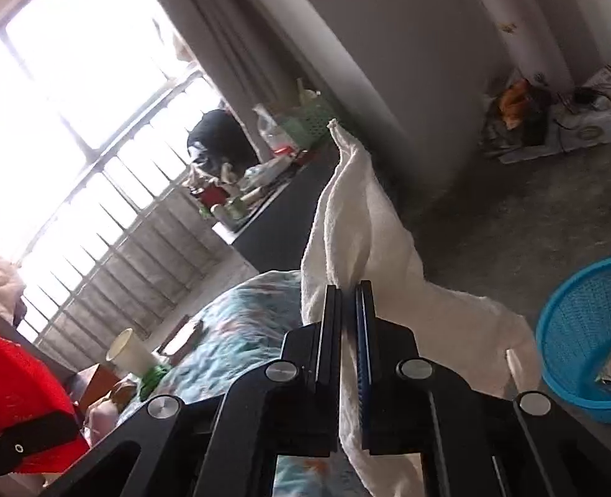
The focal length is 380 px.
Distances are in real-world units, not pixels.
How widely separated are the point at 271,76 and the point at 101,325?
2.08 meters

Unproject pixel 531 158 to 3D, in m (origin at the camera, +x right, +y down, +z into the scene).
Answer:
(0.749, -0.285, 1.088)

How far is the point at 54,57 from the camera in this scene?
2013 millimetres

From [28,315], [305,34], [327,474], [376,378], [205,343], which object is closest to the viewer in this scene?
[376,378]

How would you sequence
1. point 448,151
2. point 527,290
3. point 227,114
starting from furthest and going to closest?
point 227,114
point 448,151
point 527,290

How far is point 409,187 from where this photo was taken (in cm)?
147.1

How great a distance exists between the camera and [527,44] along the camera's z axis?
0.95 metres

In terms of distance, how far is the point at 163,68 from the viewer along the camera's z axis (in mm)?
2304

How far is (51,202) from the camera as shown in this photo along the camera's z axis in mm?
2178

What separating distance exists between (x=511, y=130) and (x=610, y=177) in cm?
33.4

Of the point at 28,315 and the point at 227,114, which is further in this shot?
the point at 28,315

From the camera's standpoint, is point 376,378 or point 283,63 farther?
point 283,63

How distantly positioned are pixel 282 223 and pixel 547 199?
2.749 ft

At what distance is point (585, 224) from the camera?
2.562 ft

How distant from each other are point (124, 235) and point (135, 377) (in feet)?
6.26

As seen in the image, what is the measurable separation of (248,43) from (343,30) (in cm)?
42.9

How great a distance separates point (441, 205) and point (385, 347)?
1301mm

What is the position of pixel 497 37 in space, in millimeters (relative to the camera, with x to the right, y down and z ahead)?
(785, -863, 1262)

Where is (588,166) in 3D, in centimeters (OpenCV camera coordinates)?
(82.4, -22.0, 87.7)

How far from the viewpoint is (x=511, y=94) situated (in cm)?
100.4

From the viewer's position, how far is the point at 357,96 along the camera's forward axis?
128.6 centimetres

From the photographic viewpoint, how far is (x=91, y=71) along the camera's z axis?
214.7 cm

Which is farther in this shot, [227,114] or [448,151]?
[227,114]
